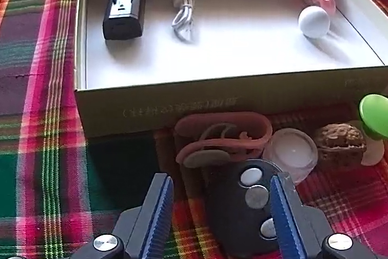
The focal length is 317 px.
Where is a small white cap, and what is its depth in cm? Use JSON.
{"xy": [293, 153], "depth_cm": 15.5}
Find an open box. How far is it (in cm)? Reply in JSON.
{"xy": [237, 91], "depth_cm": 16.0}
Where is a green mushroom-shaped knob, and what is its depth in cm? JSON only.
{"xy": [381, 119], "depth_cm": 16.4}
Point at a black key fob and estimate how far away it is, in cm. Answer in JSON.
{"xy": [247, 214], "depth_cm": 13.0}
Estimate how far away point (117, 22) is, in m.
0.196
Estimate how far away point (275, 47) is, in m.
0.233
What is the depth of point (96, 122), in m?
0.146
